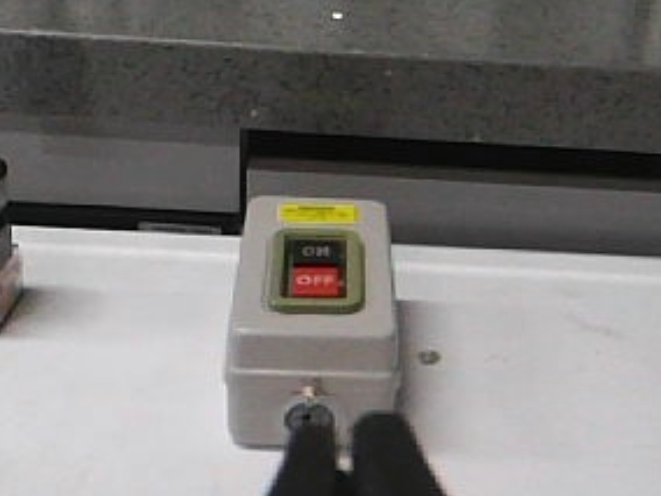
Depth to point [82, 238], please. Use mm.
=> 526 millimetres
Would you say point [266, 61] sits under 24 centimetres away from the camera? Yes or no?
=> No
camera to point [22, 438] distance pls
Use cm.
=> 40.2 centimetres
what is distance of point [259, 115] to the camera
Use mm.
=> 497 millimetres
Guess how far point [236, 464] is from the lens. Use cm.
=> 39.6 centimetres
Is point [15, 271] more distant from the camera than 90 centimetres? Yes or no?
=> No
